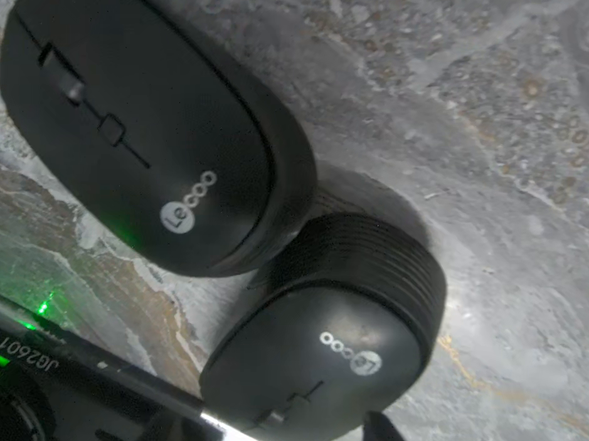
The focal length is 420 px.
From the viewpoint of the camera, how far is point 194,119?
0.338 feet

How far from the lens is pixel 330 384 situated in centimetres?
13.4

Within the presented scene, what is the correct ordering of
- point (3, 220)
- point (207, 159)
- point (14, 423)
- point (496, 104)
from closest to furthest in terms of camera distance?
point (207, 159), point (496, 104), point (3, 220), point (14, 423)

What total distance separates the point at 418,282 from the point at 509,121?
5.3 centimetres

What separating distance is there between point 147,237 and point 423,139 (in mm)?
87

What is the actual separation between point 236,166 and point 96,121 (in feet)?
0.12

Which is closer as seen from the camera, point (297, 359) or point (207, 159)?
point (207, 159)

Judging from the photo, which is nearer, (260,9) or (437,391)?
(260,9)

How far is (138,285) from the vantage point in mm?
158

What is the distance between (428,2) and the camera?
4.59 inches

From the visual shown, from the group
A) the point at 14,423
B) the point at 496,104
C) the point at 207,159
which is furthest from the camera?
the point at 14,423

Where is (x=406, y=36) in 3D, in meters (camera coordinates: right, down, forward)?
(0.032, -0.049, 0.120)

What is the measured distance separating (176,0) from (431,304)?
0.11 metres

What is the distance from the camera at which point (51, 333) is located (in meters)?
0.17

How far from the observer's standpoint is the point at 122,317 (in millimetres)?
164

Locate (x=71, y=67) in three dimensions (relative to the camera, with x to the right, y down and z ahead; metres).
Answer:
(-0.057, -0.037, 0.104)

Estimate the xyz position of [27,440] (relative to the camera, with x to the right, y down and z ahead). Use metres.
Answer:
(-0.110, 0.084, 0.171)

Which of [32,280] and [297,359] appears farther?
[32,280]

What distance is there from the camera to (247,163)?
0.347ft

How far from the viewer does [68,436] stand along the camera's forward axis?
0.17m

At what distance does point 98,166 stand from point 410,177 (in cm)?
9.4

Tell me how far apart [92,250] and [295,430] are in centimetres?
9.4

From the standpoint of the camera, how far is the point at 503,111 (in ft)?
0.42
